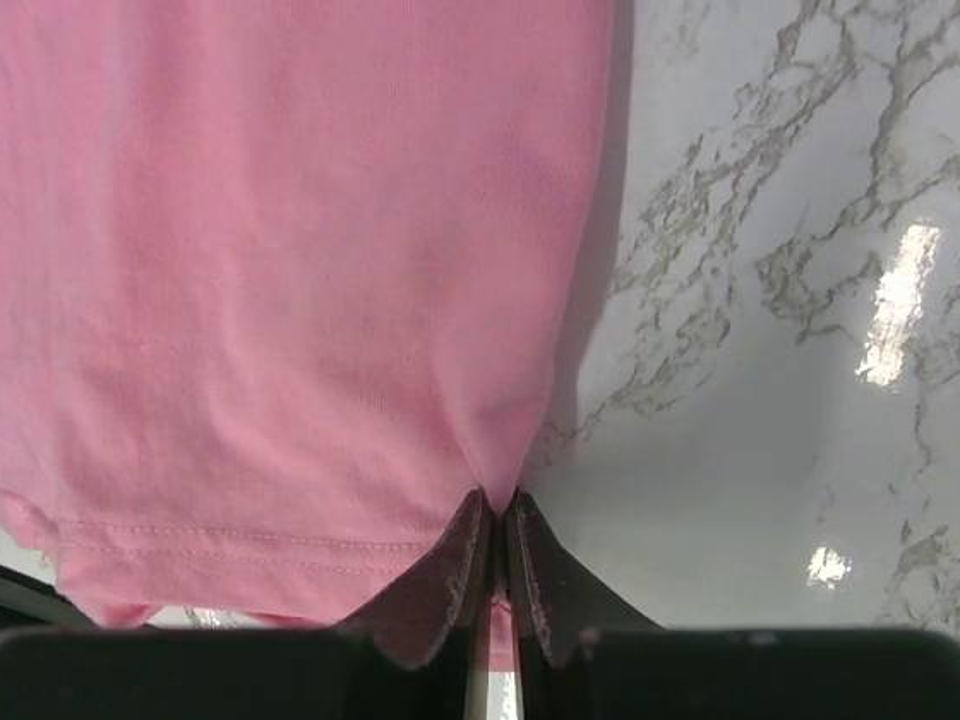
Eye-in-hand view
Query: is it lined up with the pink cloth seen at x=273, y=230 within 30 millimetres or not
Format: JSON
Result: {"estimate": false}
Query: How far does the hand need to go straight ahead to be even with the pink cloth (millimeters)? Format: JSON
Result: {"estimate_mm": 47}
